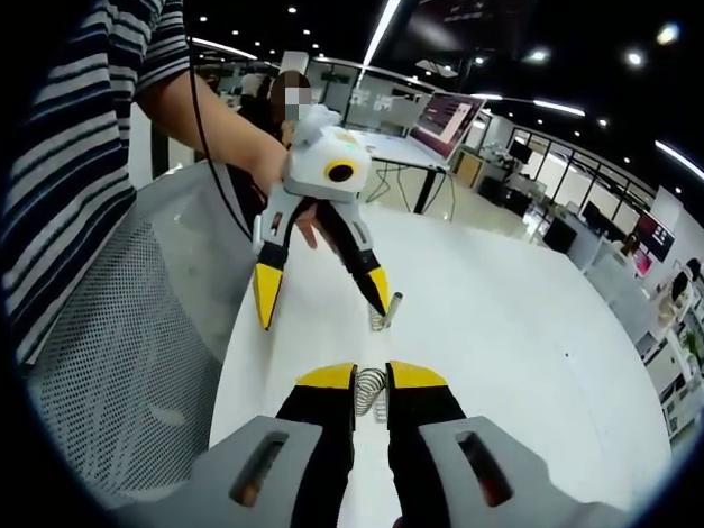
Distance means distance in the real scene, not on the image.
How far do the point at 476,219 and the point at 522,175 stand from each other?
2.541 metres

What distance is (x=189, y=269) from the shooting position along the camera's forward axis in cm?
24.0

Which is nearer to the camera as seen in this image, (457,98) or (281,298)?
(281,298)

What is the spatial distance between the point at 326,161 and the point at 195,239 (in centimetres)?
19.8

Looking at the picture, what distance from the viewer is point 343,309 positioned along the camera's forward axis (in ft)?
1.072

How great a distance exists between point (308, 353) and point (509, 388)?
28.7 cm

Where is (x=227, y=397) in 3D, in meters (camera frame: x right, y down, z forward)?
(-0.129, 0.135, 0.191)

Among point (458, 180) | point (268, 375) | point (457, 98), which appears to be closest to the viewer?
point (268, 375)

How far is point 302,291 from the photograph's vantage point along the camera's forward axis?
33.8cm

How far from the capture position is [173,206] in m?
0.216

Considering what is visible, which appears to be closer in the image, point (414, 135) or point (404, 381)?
point (404, 381)

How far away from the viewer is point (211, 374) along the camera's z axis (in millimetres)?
227

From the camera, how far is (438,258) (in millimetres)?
494

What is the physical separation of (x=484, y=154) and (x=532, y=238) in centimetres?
233.9

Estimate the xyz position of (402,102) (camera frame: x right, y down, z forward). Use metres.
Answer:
(1.145, -3.793, 4.573)

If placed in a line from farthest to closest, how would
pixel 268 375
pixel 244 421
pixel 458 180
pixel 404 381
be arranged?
1. pixel 458 180
2. pixel 268 375
3. pixel 244 421
4. pixel 404 381

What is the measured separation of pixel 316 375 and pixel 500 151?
5.848 meters

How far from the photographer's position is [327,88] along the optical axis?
453.6 centimetres

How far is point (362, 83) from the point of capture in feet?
14.626

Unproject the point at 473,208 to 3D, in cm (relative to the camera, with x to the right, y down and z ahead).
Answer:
(206.8, -95.4, 361.9)

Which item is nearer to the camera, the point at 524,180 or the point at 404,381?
the point at 404,381

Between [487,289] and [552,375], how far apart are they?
0.772 feet

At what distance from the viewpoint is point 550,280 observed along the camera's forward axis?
56.0cm
